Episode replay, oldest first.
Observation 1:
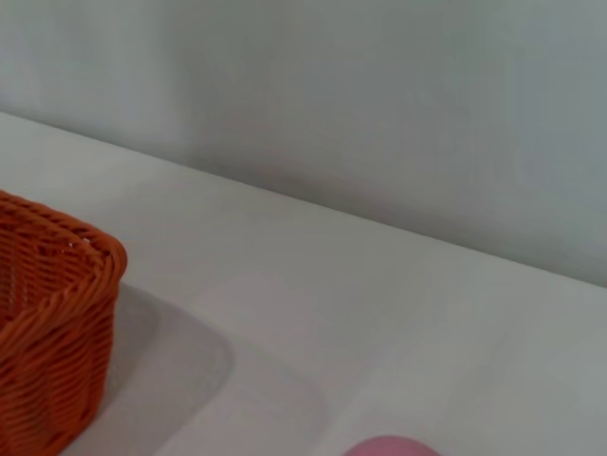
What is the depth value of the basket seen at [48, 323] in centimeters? 23.4 cm
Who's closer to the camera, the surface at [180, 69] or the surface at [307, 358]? The surface at [307, 358]
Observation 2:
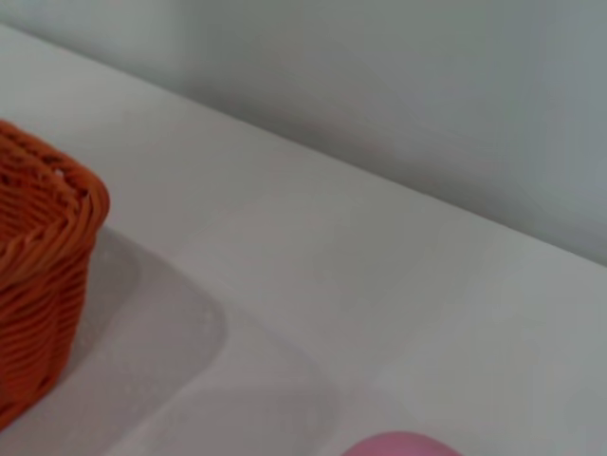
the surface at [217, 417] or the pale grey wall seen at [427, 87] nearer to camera The surface at [217, 417]
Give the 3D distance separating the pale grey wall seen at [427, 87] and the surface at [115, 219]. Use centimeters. 20.6 cm
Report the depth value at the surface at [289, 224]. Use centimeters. 34.3 cm
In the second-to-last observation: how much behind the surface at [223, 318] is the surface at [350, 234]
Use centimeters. 5.6 cm
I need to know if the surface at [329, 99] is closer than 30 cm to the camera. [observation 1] No
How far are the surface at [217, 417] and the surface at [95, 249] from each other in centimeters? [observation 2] 13.7 cm
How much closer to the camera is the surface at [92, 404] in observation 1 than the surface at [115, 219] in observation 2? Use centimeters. 5.5 cm
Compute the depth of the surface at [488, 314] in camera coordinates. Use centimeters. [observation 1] 33.6 cm
